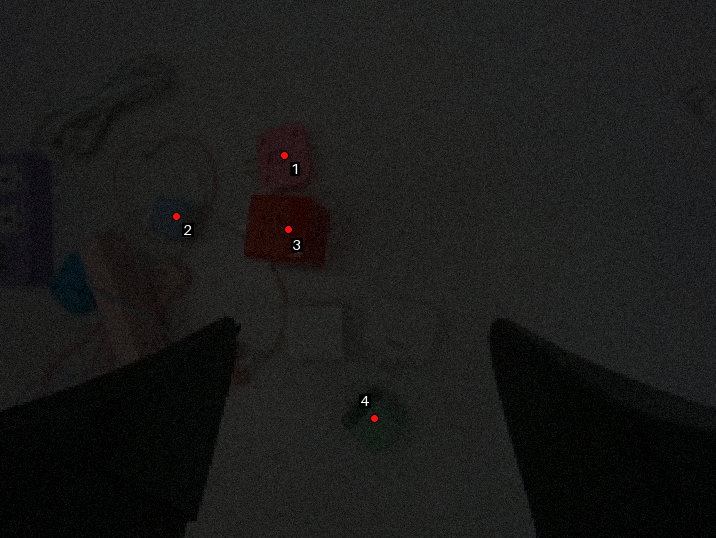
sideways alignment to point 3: 3 inches to the left
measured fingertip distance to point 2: 15 inches
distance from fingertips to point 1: 13 inches
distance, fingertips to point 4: 10 inches
